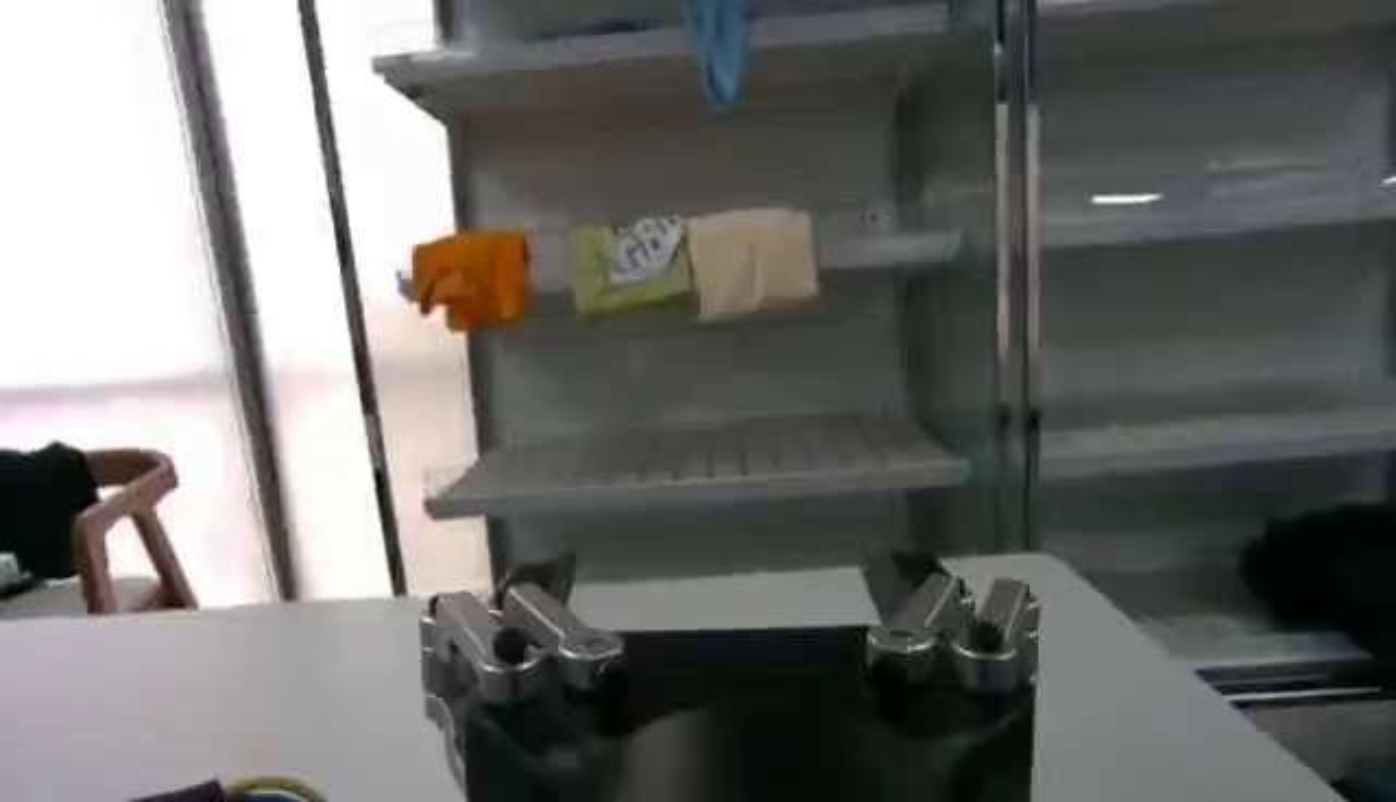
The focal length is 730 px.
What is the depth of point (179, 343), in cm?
184.8
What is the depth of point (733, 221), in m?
1.128
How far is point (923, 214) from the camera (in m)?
1.368
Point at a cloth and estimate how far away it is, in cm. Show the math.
Pixel: (749, 247)
Edge pixels: (695, 270), (811, 252)
Apparent span = √((811 - 695)² + (270 - 252)²) = 117 px
Actual span ≈ 18.2 cm
Distance = focal length × actual span / apparent span = 730 × 18.2 / 117 = 113.6 cm
